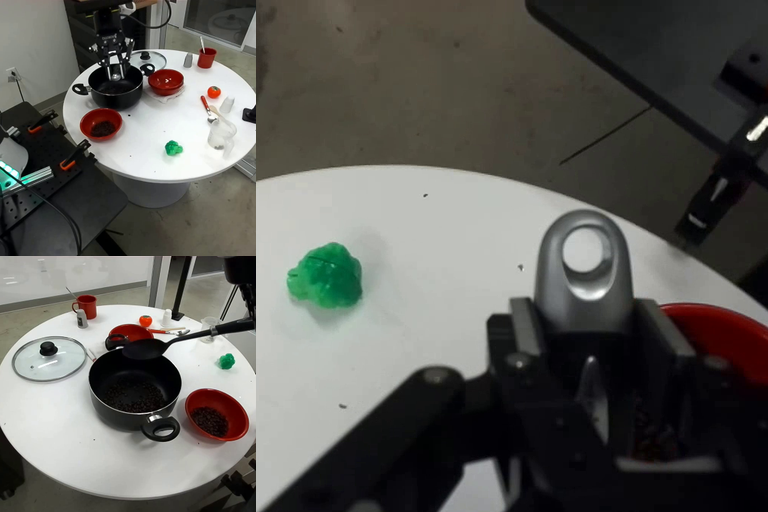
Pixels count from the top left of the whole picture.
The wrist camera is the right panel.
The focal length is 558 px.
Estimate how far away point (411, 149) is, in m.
1.360
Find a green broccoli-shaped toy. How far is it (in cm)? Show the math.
Location: (327, 278)
Opposite edges: (287, 276), (362, 276)
Size in the image = 362 - 287 = 75 px
Physical size ≈ 5.8 cm
Distance from the camera = focal length × physical size / size in the image = 558 × 5.8 / 75 = 43.2 cm
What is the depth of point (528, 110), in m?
1.325
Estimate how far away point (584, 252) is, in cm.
15.6
